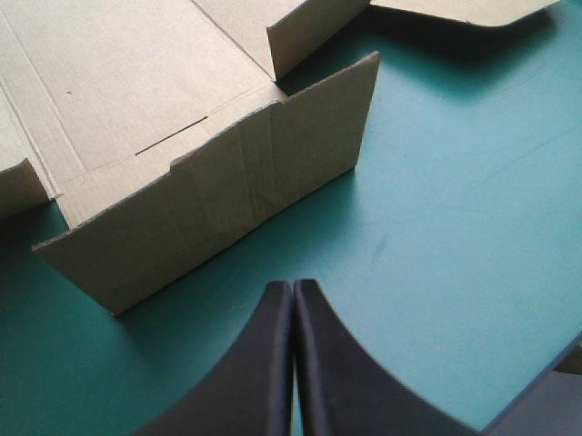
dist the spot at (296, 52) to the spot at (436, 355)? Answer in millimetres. 232 mm
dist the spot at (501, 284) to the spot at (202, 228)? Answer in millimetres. 176 mm
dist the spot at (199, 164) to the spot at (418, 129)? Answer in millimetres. 184 mm
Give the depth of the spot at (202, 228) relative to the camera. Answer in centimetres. 24.9 cm
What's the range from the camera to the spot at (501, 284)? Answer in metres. 0.265 m
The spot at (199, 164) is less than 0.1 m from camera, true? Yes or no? no
